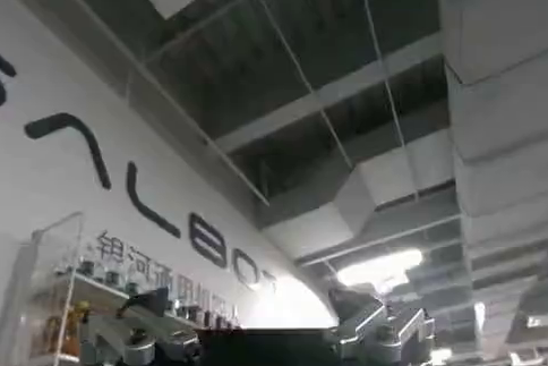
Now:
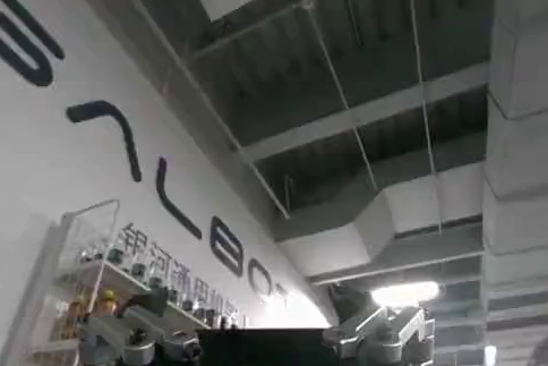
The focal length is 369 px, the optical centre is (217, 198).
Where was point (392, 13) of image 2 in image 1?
out of view
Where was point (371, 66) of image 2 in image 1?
[331, 45]
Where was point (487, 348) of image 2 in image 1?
[476, 305]
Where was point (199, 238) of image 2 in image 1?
[178, 236]
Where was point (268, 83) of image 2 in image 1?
[232, 73]
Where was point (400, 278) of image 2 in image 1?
[385, 249]
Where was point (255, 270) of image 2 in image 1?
[240, 260]
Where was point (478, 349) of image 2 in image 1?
[468, 307]
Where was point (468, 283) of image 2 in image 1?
[450, 247]
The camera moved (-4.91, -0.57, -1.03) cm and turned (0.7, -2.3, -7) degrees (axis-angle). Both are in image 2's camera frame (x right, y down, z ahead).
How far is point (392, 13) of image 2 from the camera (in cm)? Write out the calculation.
Match in image 1: out of view, so can't triangulate
Depth ≈ 222.9 cm
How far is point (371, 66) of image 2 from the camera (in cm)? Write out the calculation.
Match in image 1: (331, 45)
Lens distortion: small
Corrected for the turn = (331, 45) rotated by (-0.7, 2.3, 7) degrees = (365, 64)
Shift in x = 365 - 371 = -6 px, too small to triangulate
Depth ≈ 239.1 cm
